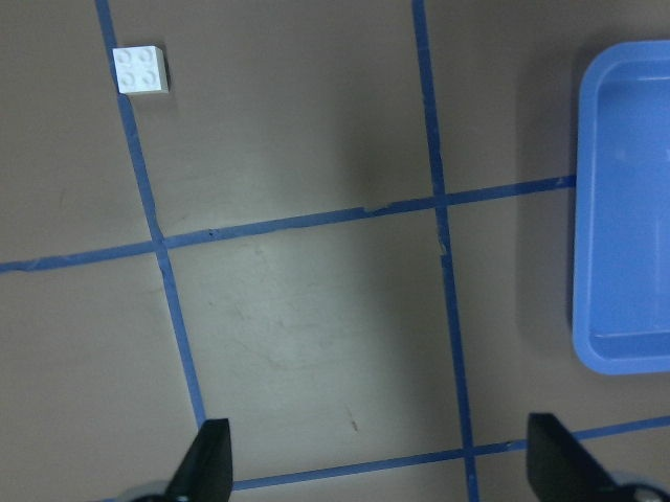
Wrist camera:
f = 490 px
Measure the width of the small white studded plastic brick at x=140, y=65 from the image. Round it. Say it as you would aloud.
four centimetres
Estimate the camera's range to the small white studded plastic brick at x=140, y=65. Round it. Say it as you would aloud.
thirty-seven centimetres
